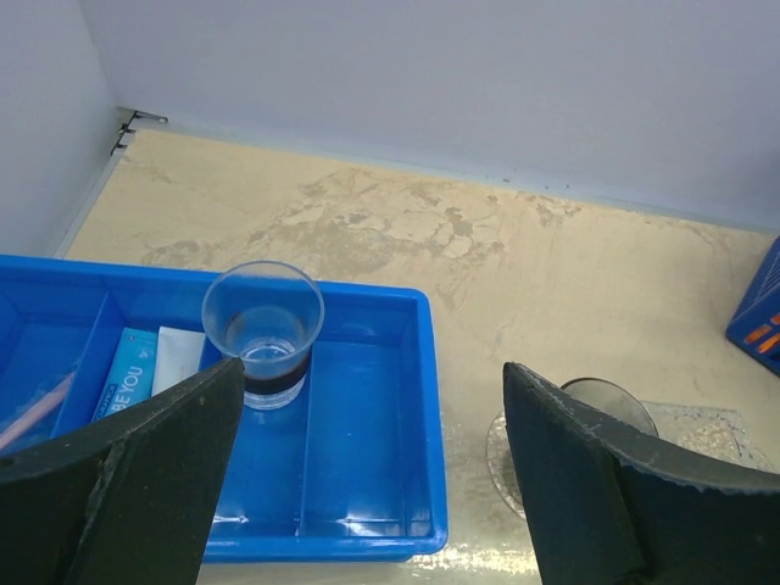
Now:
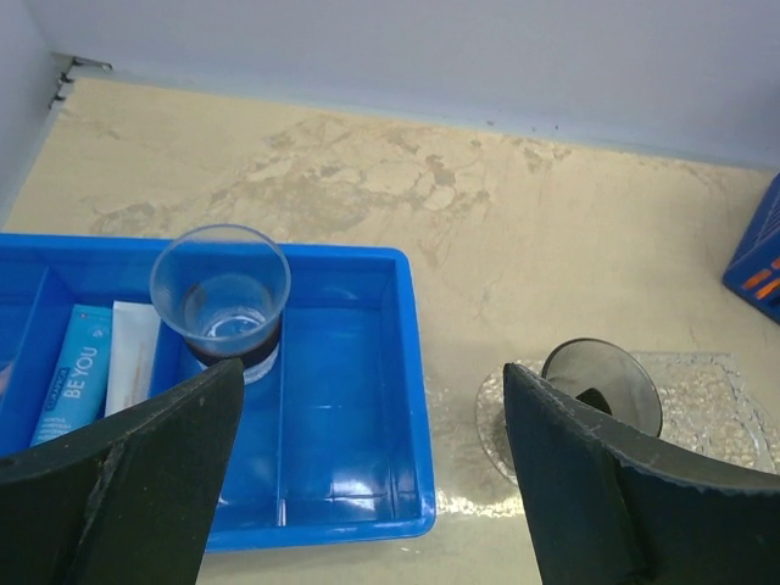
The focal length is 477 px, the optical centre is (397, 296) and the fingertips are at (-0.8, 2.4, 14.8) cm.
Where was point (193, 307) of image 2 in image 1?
[233, 334]
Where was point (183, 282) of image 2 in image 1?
[227, 310]
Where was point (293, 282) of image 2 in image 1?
[326, 315]
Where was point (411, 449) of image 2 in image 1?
[426, 475]
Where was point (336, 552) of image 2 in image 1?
[352, 573]
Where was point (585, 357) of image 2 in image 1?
[591, 396]
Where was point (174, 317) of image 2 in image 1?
[219, 341]
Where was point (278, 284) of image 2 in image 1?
[312, 317]
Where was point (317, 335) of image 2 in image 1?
[340, 367]
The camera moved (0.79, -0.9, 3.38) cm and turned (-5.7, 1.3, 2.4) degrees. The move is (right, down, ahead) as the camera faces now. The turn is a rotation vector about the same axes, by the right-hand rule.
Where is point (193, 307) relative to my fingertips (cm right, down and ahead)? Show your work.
In image 1: (233, 334)
Lens distortion: small
With the camera's turn undone = (233, 334) rotated by (5.7, -1.3, -2.4) degrees = (222, 294)
Parallax in x = 222 - 193 = 29 px
Pixels from centre = 222 - 397 = -175 px
Depth = (focal length × move right - pixels from centre × move ahead) / parallax = (477 × 0.79 - (-175) × 3.38) / 29 = (376.83 - (-591.5)) / 29 = 968.33 / 29 = 33.4 cm
Right of the camera = (x - centre x) × depth / focal length = (193 - 397) × 33.4 / 477 = -14.3 cm
Down from the camera = (y - centre y) × depth / focal length = (307 - 296) × 33.4 / 477 = 0.8 cm
Offset = (right, down, depth) - fingertips = (-14.3, 0.8, 33.4) - (-0.8, 2.4, 14.8) = (-13.5, -1.6, 18.6) cm
Between the fingers? no
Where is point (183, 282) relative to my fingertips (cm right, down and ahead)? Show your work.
In image 1: (227, 310)
Lens distortion: small
With the camera's turn undone = (227, 310) rotated by (5.7, -1.3, -2.4) degrees = (214, 270)
Parallax in x = 214 - 183 = 31 px
Pixels from centre = 214 - 397 = -183 px
Depth = (focal length × move right - pixels from centre × move ahead) / parallax = (477 × 0.79 - (-183) × 3.38) / 31 = (376.83 - (-618.54)) / 31 = 995.37 / 31 = 32.1 cm
Right of the camera = (x - centre x) × depth / focal length = (183 - 397) × 32.1 / 477 = -14.4 cm
Down from the camera = (y - centre y) × depth / focal length = (282 - 296) × 32.1 / 477 = -0.9 cm
Offset = (right, down, depth) - fingertips = (-14.4, -0.9, 32.1) - (-0.8, 2.4, 14.8) = (-13.6, -3.3, 17.3) cm
Between the fingers? no
